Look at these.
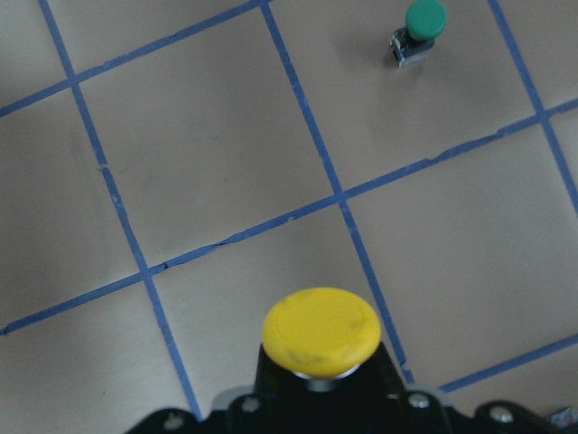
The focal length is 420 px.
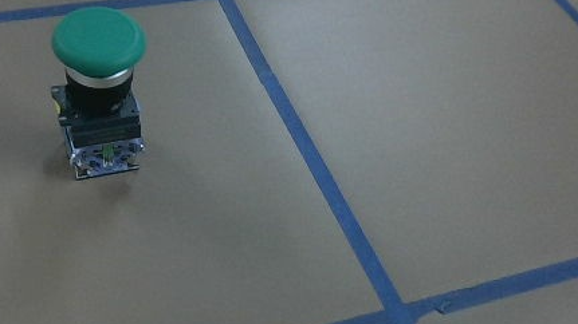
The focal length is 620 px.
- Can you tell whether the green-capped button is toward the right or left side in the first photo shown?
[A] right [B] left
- A
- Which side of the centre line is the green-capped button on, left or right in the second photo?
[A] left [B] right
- A
